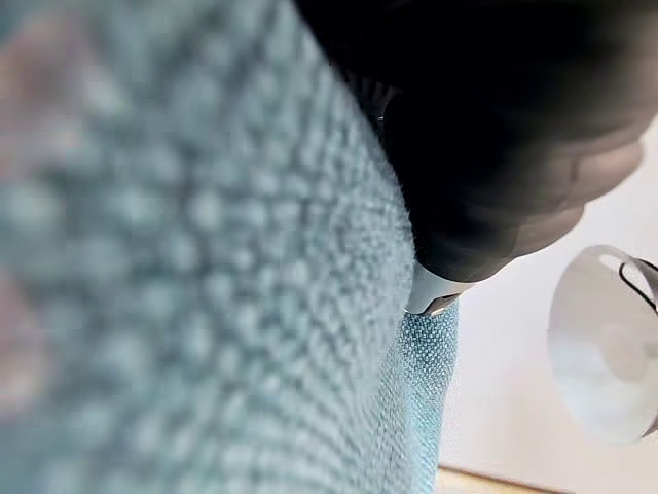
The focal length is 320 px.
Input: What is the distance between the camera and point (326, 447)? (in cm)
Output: It's about 7.2 cm away.
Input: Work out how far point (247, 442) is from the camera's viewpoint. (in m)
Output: 0.054 m.
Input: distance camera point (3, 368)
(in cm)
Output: Estimated at 4.1 cm.
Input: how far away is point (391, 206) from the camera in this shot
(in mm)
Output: The depth is 67 mm.
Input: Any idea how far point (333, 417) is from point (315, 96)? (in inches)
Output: approx 2.5 in
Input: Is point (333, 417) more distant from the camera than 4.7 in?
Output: nope
